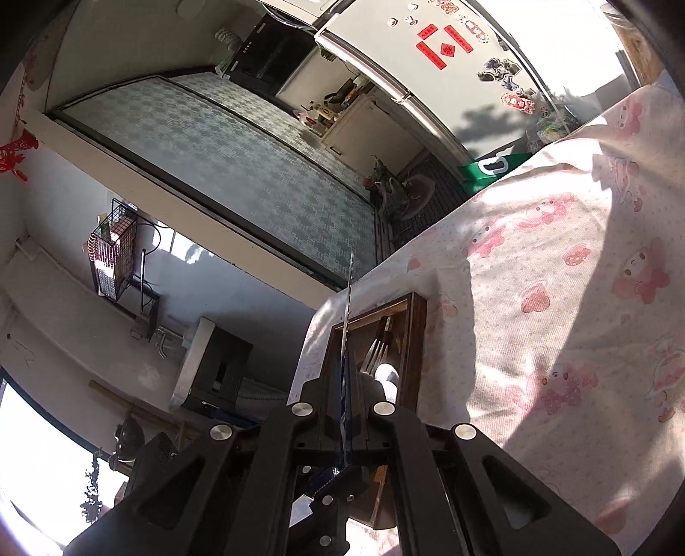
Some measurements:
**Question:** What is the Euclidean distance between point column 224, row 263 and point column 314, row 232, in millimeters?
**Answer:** I'd say 535mm.

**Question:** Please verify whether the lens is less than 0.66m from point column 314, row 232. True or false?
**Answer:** False

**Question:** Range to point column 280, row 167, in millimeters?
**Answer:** Estimated at 1322mm.

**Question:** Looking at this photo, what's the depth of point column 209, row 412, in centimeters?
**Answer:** 102.5cm or so.

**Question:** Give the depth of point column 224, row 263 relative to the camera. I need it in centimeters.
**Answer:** 74.2cm, roughly.

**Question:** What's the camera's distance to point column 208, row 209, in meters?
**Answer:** Roughly 0.823m.

